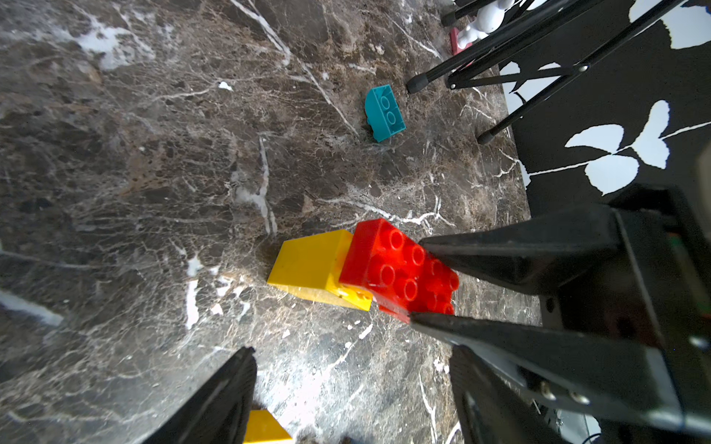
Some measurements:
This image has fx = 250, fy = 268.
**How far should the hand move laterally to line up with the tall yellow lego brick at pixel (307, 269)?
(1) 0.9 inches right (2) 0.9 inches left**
(2)

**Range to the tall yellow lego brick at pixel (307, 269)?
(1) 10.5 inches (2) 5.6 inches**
(2)

